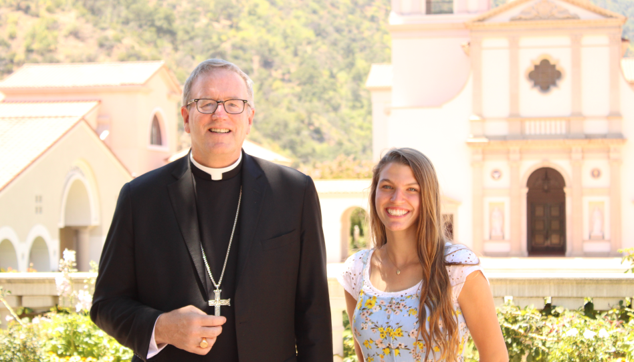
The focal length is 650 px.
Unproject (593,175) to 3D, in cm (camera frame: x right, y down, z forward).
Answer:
(980, -20, 2297)

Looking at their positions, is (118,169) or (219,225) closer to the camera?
(219,225)

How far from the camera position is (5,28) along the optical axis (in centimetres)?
5863

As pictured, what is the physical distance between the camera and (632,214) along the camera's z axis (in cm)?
2253

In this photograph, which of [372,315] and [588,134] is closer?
[372,315]

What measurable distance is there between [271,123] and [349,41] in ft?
70.1

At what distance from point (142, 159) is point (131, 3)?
45487 millimetres

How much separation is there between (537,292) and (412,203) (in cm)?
219

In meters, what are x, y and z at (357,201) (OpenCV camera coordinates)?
(1.44, 0.73, 22.98)

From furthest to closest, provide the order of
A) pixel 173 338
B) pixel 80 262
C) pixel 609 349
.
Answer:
pixel 80 262, pixel 609 349, pixel 173 338

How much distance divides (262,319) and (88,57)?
5896cm

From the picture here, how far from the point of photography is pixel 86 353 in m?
4.65

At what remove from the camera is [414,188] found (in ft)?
9.21

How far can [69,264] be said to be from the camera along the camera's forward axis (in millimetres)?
5025

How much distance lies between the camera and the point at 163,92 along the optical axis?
28.4 metres

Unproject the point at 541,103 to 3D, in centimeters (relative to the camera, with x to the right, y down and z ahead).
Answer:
(811, -279, 2344)

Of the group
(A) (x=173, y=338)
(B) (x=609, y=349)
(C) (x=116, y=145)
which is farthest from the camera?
(C) (x=116, y=145)

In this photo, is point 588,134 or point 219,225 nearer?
point 219,225

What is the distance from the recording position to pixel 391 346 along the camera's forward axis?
2.74m

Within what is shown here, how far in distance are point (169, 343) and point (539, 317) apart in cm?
278

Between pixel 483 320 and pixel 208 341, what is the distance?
1125mm

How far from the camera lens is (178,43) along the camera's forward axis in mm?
64563

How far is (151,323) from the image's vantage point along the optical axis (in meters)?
2.50
